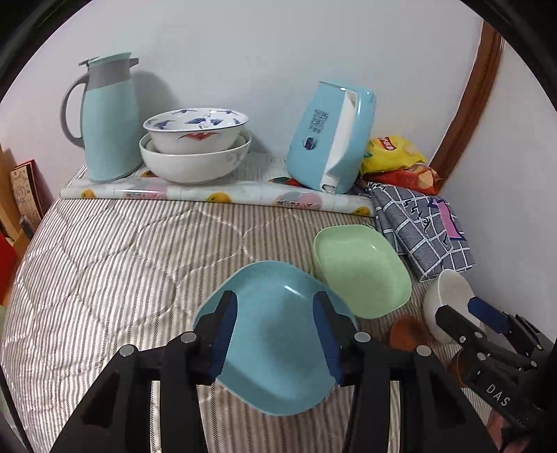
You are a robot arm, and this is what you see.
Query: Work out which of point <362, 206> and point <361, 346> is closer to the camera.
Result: Point <361, 346>
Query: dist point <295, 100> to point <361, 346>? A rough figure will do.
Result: 464 millimetres
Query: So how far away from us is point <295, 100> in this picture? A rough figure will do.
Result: 384 millimetres
